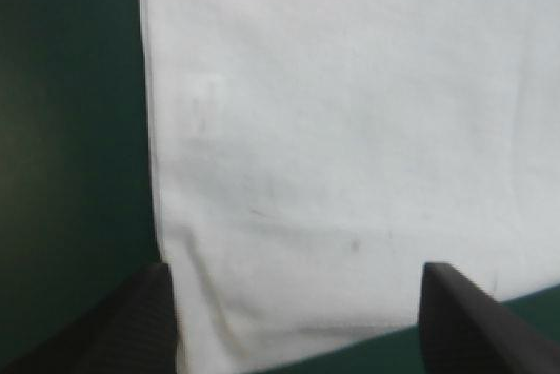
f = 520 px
**Compute the distance along the gripper's forward axis from the finger tips to the cloth at column 376, row 106.**
0.072 metres.

**By how much, and which way, is the cloth at column 376, row 106 off to the side of the gripper?**
Right by 0.027 metres.

**If I want the jaws centered on the cloth at column 376, row 106 vertically in the wrist view, how far up or down do I go?**
Up by 0.027 metres.

